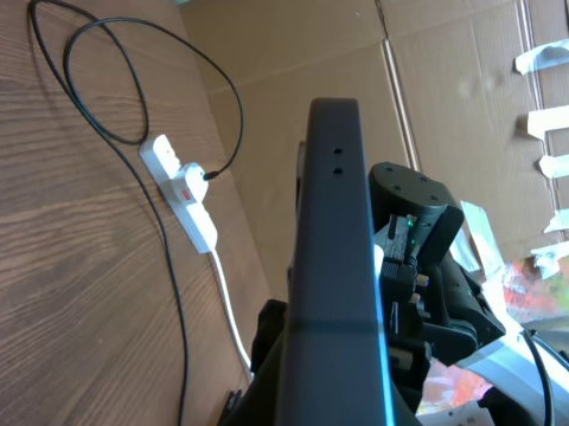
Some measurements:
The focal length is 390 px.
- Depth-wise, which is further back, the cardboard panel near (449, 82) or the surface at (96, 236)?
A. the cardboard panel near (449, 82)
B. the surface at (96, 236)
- A. the cardboard panel near (449, 82)
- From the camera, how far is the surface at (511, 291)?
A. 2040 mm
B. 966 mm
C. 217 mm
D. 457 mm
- B. 966 mm
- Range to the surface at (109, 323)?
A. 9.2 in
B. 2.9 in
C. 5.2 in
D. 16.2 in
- D. 16.2 in
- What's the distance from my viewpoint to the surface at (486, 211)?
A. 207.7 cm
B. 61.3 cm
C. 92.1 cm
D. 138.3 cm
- C. 92.1 cm
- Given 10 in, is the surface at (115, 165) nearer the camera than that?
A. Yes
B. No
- B. No
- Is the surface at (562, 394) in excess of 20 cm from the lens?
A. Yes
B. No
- A. Yes
